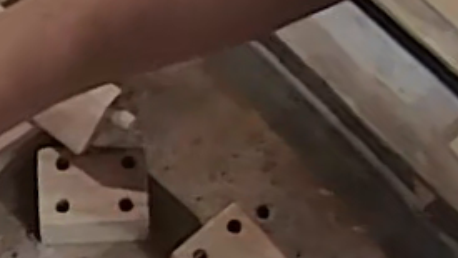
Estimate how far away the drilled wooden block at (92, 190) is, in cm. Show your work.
Opposite edges: (37, 196), (149, 196)
Physical span: about 7.6 cm
Span in the image = 149 - 37 = 112 px
Focal length: about 940 px
Distance = focal length * physical span / span in the image = 940 * 7.6 / 112 = 63.8 cm
